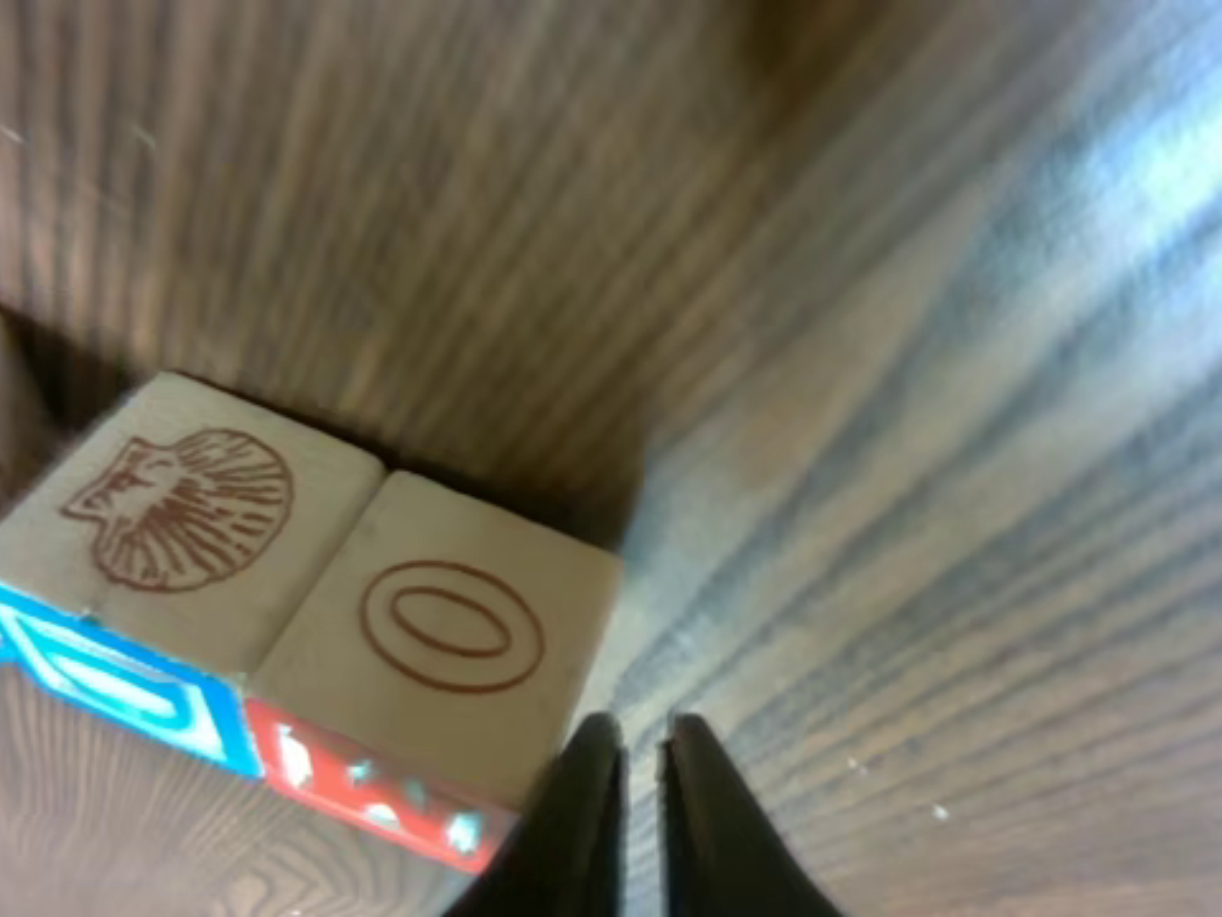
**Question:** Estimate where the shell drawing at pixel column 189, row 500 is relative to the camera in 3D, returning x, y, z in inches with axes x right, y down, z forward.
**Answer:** (-1.9, 0.2, 3.4)

